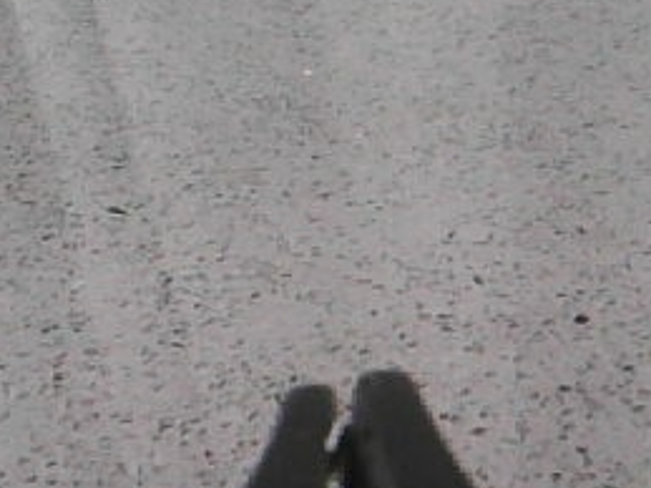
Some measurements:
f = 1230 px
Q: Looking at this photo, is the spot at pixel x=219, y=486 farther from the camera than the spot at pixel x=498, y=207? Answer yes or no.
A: No
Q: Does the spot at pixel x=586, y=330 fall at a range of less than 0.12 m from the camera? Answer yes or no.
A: No
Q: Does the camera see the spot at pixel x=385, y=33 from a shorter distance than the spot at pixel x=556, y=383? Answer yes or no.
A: No
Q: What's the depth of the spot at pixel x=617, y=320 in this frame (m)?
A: About 0.271 m
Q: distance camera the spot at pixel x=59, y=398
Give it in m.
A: About 0.261 m
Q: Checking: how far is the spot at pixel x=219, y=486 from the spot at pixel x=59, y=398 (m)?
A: About 0.046 m
